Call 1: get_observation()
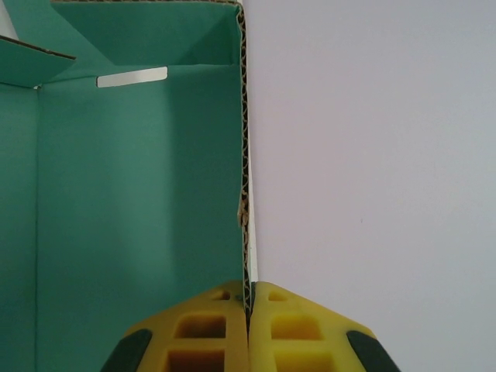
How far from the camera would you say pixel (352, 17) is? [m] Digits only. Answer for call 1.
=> 0.338
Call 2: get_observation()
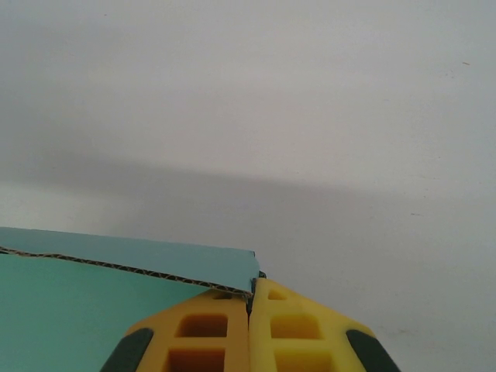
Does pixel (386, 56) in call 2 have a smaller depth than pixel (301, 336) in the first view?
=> No.
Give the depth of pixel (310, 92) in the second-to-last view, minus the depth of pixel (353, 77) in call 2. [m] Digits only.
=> 0.076
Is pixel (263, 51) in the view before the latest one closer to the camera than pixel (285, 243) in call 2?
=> No.
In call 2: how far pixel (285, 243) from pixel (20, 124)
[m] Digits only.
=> 0.288
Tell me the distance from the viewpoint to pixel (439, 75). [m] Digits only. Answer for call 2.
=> 0.274
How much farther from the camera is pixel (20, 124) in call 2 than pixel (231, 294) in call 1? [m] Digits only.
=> 0.219
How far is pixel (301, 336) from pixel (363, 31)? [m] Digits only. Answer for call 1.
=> 0.353
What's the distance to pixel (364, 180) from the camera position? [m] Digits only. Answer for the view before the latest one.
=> 0.320
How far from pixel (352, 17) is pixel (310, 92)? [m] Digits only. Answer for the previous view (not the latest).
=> 0.093
